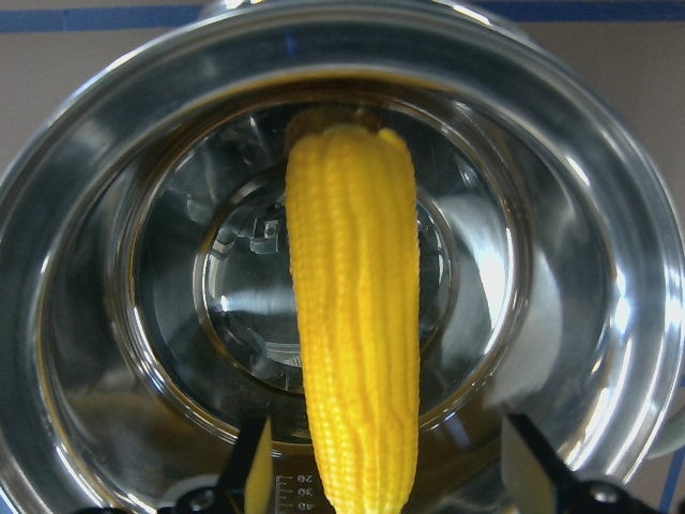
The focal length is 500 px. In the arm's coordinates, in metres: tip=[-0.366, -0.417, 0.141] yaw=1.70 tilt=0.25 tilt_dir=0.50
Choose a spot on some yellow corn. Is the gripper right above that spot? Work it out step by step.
Yellow corn: at (350, 187)
Going straight down, the gripper lands at: (370, 381)
Error right in the image ≈ -0.007 m
Error up in the image ≈ 0.073 m
Image right, in the arm's axes = (cos(yaw), sin(yaw)) = (cos(1.70), sin(1.70)) = (-0.129, 0.992)
Image up, in the arm's axes = (-sin(yaw), cos(yaw)) = (-0.992, -0.129)
Move = error right × image right + error up × image up = -0.007 × (-0.129, 0.992) + 0.073 × (-0.992, -0.129) = (-0.072, -0.016) m
New position = tip + move = (-0.366, -0.417) + (-0.072, -0.016) = (-0.438, -0.433) m
Distance to move = √((-0.072)² + (-0.016)²) = 0.074 m
Lined up (within 0.02 m)? 0.074 ≥ 0.02, so no
